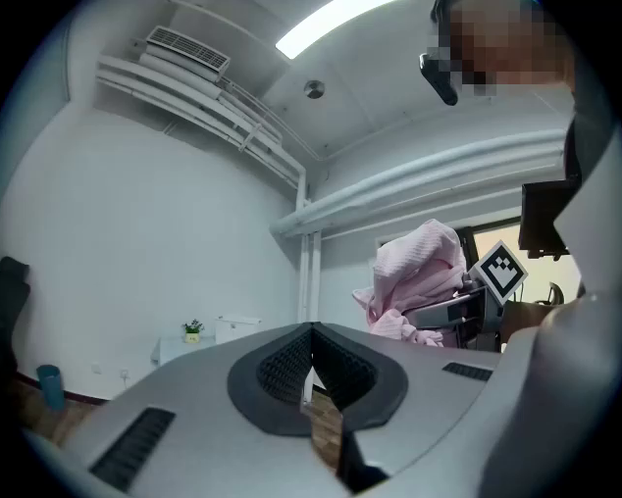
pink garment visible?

yes

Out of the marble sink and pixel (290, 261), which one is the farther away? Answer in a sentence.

The camera can't see the marble sink from here.

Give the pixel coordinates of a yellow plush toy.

This photo doesn't show any yellow plush toy.

